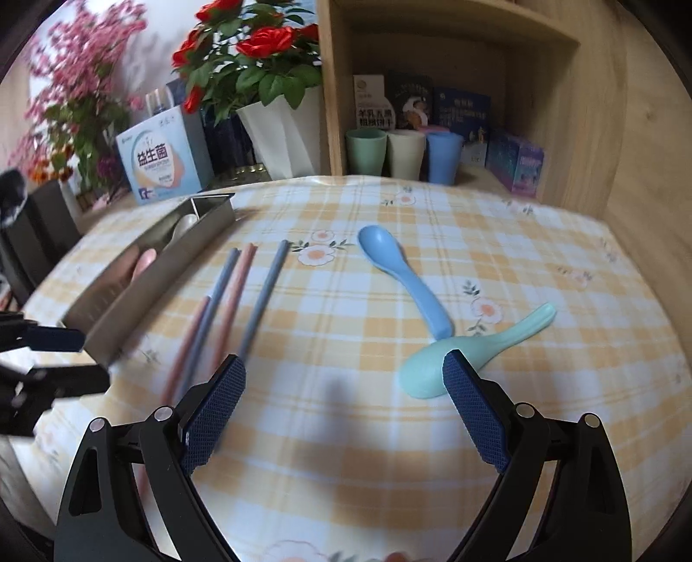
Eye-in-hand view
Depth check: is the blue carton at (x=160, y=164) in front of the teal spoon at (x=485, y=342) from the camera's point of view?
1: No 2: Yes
1: No
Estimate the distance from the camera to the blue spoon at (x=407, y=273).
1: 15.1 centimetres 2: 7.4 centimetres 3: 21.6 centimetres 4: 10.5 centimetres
3: 21.6 centimetres
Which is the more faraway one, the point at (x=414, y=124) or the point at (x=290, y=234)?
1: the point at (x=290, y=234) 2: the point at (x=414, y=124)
2: the point at (x=414, y=124)
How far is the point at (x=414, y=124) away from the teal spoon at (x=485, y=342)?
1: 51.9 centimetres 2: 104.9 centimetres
1: 51.9 centimetres
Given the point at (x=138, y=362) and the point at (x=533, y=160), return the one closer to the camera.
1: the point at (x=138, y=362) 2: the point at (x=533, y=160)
1: the point at (x=138, y=362)
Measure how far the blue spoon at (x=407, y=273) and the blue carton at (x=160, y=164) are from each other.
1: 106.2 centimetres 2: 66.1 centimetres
2: 66.1 centimetres
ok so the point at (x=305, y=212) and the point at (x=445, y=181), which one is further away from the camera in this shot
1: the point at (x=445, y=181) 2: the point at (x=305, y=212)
1: the point at (x=445, y=181)
